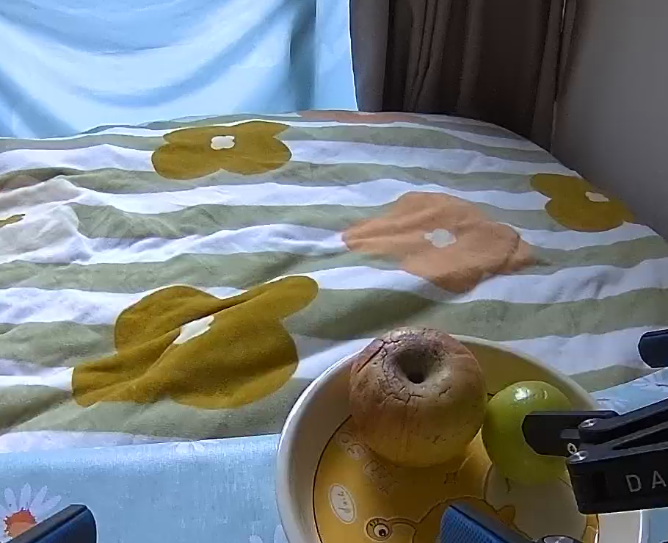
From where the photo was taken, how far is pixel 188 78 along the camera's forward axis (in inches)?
54.39

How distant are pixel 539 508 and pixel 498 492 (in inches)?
0.98

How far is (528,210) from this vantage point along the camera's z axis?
3.107 ft

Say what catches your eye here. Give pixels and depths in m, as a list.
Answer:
- bowl (297,464): 0.253 m
- flowered quilt (166,257): 0.761 m

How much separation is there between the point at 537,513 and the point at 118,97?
1422 millimetres

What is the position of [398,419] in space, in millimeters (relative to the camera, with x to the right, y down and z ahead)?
(31, 68, 247)

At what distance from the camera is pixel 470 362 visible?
265 mm

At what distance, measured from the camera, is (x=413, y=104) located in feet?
4.702

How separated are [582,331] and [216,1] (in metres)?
1.175

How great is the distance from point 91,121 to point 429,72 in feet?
2.964

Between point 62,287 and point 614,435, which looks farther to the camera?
point 62,287

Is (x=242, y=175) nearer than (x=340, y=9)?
Yes

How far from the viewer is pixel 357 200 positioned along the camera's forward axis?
91.3 cm

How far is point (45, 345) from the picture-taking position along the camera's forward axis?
0.600 meters

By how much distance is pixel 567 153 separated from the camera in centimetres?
136.7

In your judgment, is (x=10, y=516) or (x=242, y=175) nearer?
(x=10, y=516)

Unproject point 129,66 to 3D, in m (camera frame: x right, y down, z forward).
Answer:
(-0.516, -0.569, 1.320)

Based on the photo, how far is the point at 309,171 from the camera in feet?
3.180
